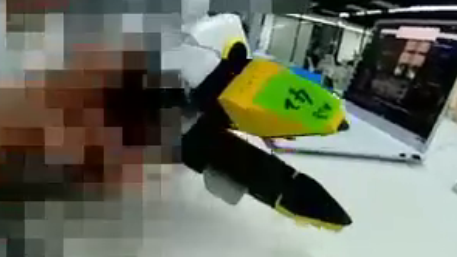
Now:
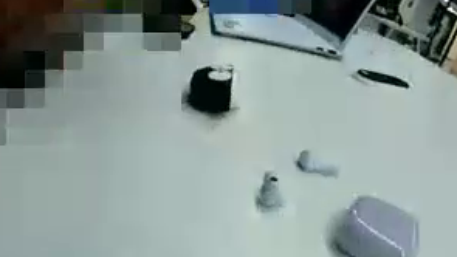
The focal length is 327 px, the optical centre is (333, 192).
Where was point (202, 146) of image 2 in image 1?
out of view
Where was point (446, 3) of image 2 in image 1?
hidden
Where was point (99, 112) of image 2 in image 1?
out of view
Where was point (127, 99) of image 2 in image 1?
out of view
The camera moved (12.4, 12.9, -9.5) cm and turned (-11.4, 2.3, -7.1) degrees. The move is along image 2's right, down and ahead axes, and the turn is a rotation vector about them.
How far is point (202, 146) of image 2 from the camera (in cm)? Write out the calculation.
In image 1: out of view, so can't triangulate
Depth ≈ 22.4 cm
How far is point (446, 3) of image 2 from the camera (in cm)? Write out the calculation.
In image 1: hidden, so can't triangulate
Depth ≈ 460.0 cm
